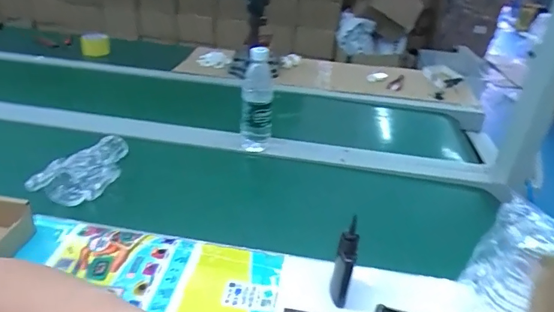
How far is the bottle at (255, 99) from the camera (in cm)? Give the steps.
Endpoints: (259, 46), (255, 152)
Real size ≈ 23.4 cm
Size in the image = √((259 - 255)² + (152 - 46)²) = 106 px
Focal length ≈ 420 px
Distance from the camera = focal length × real size / size in the image = 420 × 23.4 / 106 = 92.7 cm
